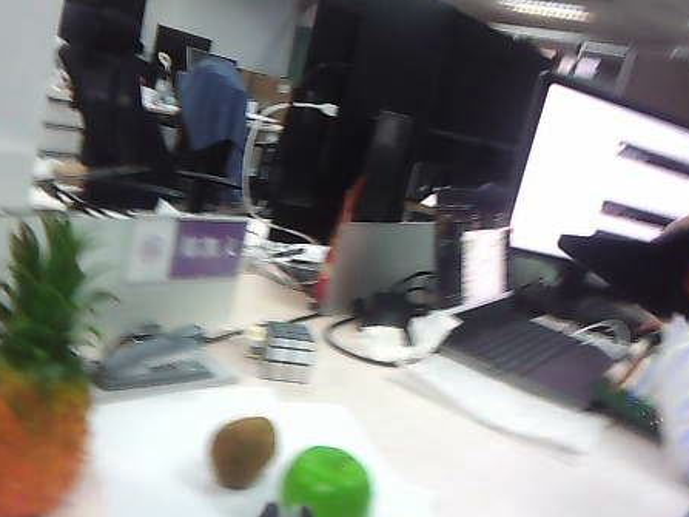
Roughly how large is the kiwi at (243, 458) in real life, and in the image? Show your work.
Physical size ~ 6.0 cm
Edges: (243, 419), (243, 488)
Size in pixels = 488 - 419 = 69 px
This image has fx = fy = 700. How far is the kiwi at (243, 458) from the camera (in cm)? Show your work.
Depth = focal length * physical size / size in pixels = 700 * 6.0 / 69 = 60.9 cm
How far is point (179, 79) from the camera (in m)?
3.673
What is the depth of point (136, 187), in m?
2.021
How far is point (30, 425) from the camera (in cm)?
50.2
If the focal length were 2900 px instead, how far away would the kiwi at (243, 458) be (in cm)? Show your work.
Depth = focal length * physical size / size in pixels = 2900 * 6.0 / 69 = 252.2 cm
